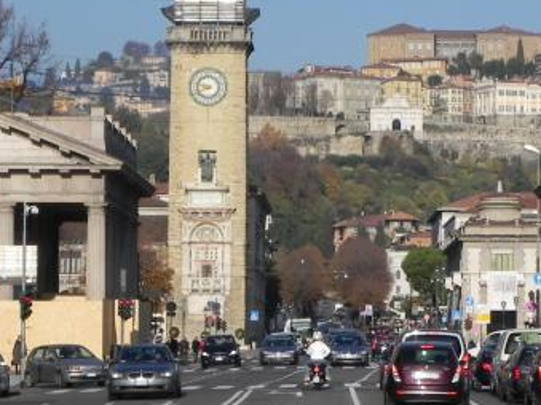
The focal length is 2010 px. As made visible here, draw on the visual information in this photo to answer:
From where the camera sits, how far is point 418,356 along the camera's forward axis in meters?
43.7

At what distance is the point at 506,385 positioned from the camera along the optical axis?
51485 millimetres

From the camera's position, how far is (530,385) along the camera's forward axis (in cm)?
4619

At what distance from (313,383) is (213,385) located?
898 centimetres

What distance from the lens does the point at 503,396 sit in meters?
52.9

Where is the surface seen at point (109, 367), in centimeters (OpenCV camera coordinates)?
(-431, 442, 5416)

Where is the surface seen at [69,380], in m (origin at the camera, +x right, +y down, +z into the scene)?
(-6.49, 5.74, 65.37)

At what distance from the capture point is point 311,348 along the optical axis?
5677 centimetres

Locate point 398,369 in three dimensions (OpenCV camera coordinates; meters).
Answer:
(2.74, 3.57, 43.13)

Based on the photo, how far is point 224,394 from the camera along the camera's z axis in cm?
5636

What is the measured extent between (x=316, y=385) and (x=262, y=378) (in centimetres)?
1585

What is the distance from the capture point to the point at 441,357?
144ft

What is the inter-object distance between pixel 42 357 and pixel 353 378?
38.9ft

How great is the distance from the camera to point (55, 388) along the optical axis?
214 feet

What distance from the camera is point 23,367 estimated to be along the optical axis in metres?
74.5
